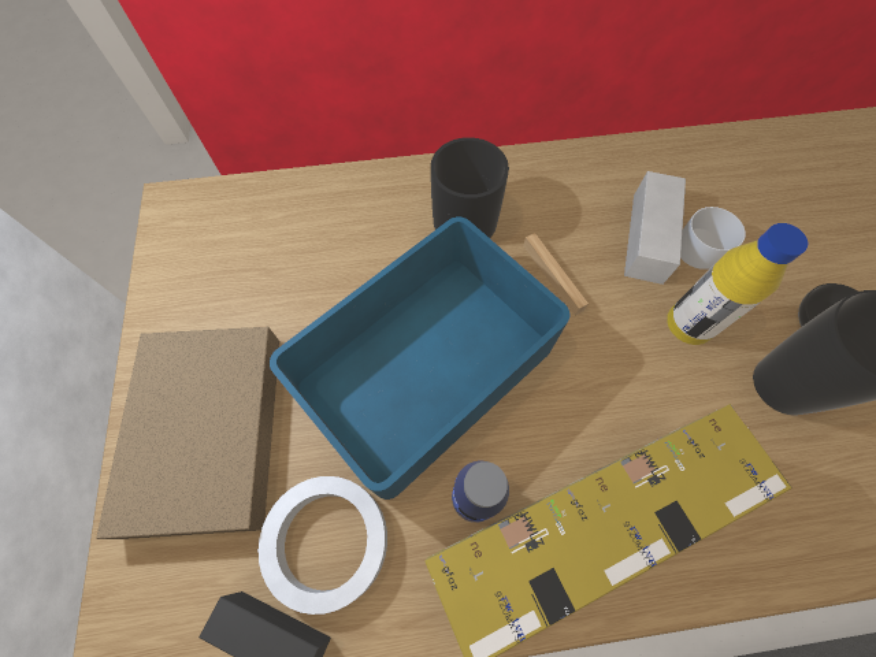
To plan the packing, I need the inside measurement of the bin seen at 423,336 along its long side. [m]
0.22

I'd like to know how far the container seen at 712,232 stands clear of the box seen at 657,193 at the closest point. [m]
0.01

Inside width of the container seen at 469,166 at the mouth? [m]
0.07

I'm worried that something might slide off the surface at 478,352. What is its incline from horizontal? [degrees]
0

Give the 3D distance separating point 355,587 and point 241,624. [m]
0.09

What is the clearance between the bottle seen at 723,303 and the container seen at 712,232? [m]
0.05

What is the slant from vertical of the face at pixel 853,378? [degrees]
1

